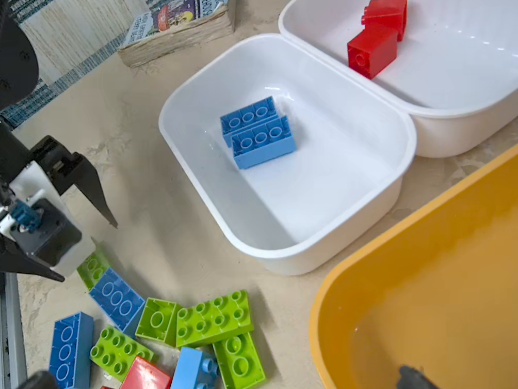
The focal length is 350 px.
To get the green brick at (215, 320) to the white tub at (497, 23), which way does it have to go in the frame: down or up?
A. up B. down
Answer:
A
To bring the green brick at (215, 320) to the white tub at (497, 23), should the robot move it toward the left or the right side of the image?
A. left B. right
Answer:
B
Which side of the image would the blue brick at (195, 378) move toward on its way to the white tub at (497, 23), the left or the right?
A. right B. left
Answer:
A
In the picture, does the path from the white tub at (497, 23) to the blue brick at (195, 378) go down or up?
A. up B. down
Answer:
B
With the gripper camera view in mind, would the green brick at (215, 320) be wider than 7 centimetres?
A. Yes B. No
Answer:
B
